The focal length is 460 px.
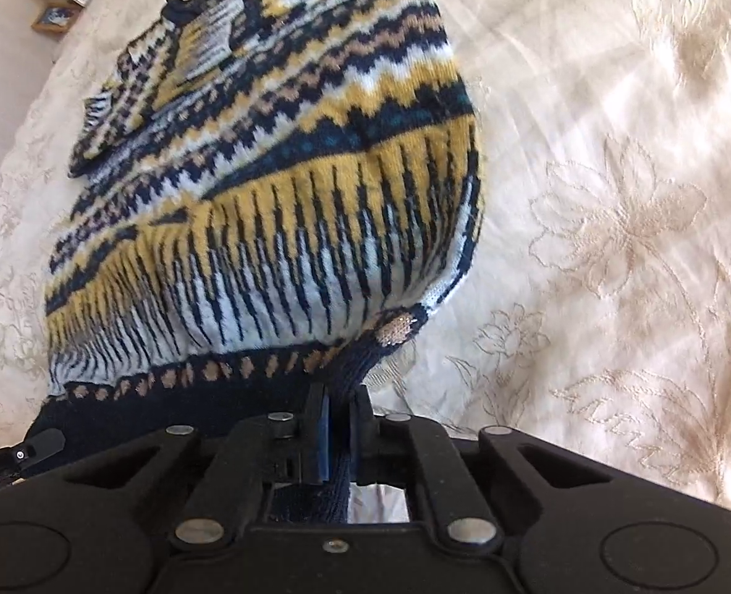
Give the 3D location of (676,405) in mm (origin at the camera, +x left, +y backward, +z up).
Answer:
(-124, -148, -43)

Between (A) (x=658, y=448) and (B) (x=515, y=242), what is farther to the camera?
(B) (x=515, y=242)

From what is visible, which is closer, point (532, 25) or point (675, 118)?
point (675, 118)

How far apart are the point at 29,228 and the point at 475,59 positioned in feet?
1.949

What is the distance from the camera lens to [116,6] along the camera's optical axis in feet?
2.278

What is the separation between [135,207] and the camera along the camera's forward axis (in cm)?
31.5

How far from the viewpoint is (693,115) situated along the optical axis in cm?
14.0

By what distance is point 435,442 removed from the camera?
0.281 ft

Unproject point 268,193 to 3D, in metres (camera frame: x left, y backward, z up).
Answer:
(0.049, -0.224, 0.052)

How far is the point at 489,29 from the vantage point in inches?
7.45

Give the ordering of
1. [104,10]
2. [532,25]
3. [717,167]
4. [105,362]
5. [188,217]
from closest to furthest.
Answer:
[717,167] → [532,25] → [188,217] → [105,362] → [104,10]

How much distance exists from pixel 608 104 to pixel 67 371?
420 millimetres

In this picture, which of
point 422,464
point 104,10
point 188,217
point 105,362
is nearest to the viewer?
point 422,464

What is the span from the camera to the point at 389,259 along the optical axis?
200 millimetres

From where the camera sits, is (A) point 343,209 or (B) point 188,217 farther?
(B) point 188,217

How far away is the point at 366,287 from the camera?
8.09 inches

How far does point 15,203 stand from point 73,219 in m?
0.296

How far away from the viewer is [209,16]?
35.6 cm

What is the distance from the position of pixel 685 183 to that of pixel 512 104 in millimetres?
83

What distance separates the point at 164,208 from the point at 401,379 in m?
0.202

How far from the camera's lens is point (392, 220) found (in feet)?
0.654

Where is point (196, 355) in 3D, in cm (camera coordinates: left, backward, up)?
(10.1, -26.1, -3.6)

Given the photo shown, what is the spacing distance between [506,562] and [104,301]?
0.335 metres
